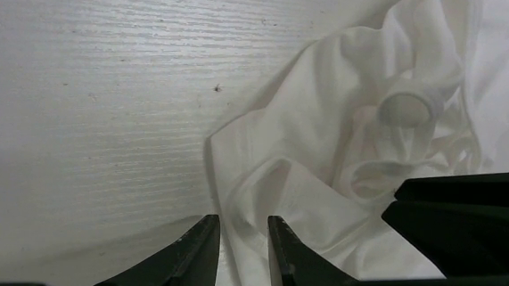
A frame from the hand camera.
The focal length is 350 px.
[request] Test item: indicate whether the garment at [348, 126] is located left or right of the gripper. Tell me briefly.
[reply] With respect to the fingers, the garment at [348, 126] is located on the right.
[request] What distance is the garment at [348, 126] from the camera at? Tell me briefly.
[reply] The garment at [348, 126] sits 6.7 in from the camera.
